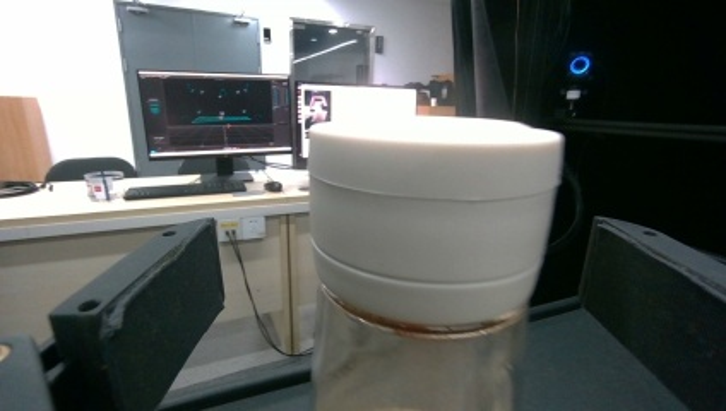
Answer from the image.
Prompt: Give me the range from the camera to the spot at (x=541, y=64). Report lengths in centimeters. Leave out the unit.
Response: 130.2

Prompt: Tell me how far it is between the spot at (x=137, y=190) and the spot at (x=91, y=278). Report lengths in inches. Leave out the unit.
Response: 13.3

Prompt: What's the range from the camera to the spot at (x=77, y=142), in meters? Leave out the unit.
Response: 2.791

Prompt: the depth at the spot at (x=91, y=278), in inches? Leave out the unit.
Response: 47.8

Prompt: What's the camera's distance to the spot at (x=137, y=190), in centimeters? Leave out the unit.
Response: 137.3

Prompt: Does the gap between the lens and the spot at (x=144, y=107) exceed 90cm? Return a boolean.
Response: true

